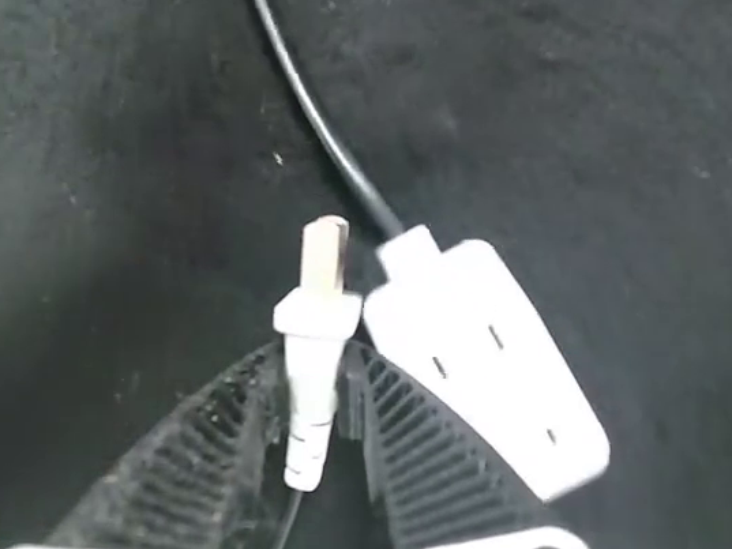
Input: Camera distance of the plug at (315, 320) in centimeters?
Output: 11.3 cm
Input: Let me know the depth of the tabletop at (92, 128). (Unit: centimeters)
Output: 13.3 cm
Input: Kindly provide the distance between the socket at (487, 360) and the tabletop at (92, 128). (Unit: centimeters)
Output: 9.7 cm
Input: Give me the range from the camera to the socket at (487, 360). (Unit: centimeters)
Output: 12.6 cm
